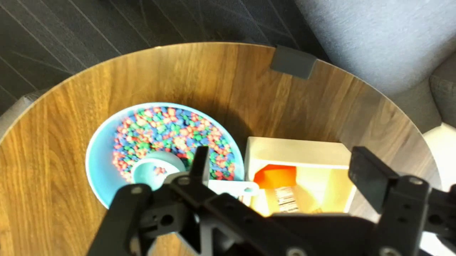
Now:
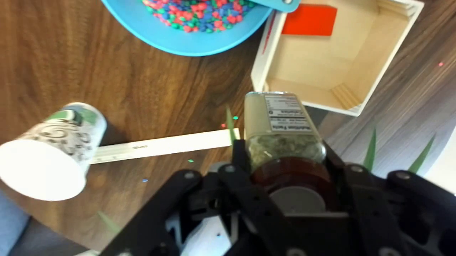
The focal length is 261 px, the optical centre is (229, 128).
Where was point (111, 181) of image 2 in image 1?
out of view
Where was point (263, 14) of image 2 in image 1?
hidden
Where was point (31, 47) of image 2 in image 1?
[61, 225]
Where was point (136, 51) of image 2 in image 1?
hidden
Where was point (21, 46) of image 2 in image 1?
[54, 226]
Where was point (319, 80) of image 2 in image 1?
[300, 209]
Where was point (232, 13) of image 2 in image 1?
hidden
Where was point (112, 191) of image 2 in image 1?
out of view
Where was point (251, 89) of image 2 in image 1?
hidden
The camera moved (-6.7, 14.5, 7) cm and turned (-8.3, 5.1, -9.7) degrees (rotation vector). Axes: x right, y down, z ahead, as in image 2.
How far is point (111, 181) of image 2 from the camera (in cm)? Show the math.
Same point in image 1: out of view, so can't triangulate
Depth ≈ 45.5 cm
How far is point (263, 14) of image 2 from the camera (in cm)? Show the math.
Same point in image 1: hidden, so can't triangulate
Depth ≈ 25.1 cm
